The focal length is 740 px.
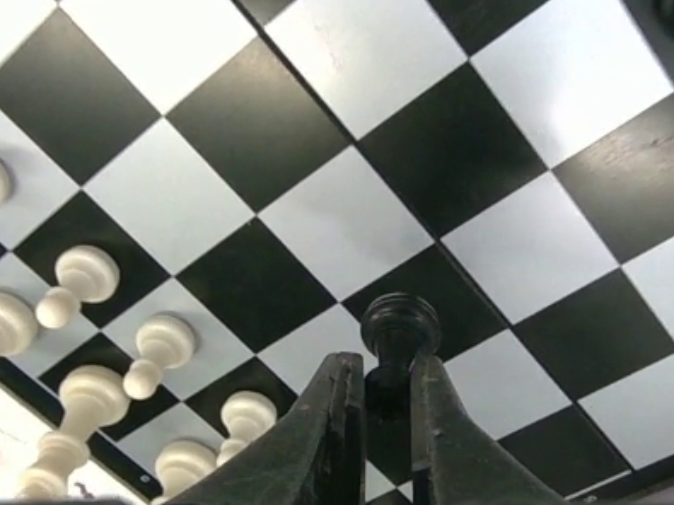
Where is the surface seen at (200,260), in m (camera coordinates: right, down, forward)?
(-0.035, 0.002, 0.197)

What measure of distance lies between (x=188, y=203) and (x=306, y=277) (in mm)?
35

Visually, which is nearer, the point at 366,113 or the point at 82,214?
the point at 366,113

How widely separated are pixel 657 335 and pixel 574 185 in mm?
49

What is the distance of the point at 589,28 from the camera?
150 millimetres

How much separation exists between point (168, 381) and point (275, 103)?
0.094 m

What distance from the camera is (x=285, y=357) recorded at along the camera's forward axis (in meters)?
0.209

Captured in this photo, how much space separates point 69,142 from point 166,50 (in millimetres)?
36

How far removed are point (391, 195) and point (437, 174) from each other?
1.2 centimetres

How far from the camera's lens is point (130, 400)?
22.6 centimetres

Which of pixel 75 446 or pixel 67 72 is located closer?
pixel 67 72

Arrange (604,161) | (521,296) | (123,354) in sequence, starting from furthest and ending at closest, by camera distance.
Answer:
(123,354)
(521,296)
(604,161)

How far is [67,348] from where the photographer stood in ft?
0.727

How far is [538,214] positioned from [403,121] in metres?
0.039

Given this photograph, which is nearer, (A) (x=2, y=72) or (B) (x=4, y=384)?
(A) (x=2, y=72)

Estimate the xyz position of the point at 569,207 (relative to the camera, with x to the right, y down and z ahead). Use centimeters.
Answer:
(5.5, -1.1, 17.0)

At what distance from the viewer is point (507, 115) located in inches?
6.39

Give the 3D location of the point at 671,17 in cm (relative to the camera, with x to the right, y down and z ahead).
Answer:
(6.6, -4.7, 14.2)

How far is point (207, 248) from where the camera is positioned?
19.5 centimetres

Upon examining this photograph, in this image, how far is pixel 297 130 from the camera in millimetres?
174

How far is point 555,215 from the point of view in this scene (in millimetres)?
172

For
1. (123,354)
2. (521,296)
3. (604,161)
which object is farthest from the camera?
(123,354)

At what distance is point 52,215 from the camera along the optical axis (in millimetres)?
199
